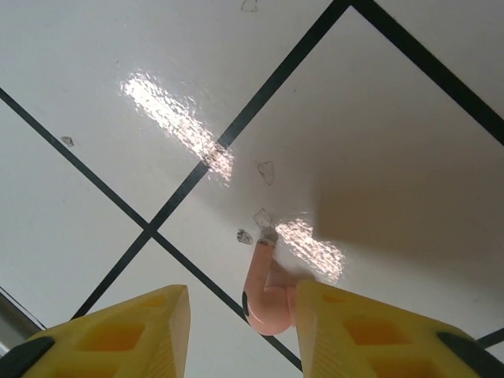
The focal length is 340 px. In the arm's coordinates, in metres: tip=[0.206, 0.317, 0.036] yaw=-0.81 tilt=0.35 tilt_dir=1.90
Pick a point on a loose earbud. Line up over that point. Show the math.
Loose earbud: at (260, 296)
Going straight down, the gripper lands at: (261, 258)
Gap right in the picture ≈ 0.001 m
Gap up in the picture ≈ -0.011 m
Picture right, in the arm's axes = (cos(yaw), sin(yaw)) = (cos(-0.81), sin(-0.81)) = (0.689, -0.724)
Picture up, in the arm's axes = (-sin(yaw), cos(yaw)) = (0.724, 0.689)
Move = gap right × picture right + gap up × picture up = 0.001 × (0.689, -0.724) + (-0.011) × (0.724, 0.689) = (-0.007, -0.008) m
New position = tip + move = (0.206, 0.317) + (-0.007, -0.008) = (0.199, 0.309) m
Length of the move = √((-0.007)² + (-0.008)²) = 0.011 m
Lined up before moving (within 0.02 m)? 0.011 < 0.02, so yes
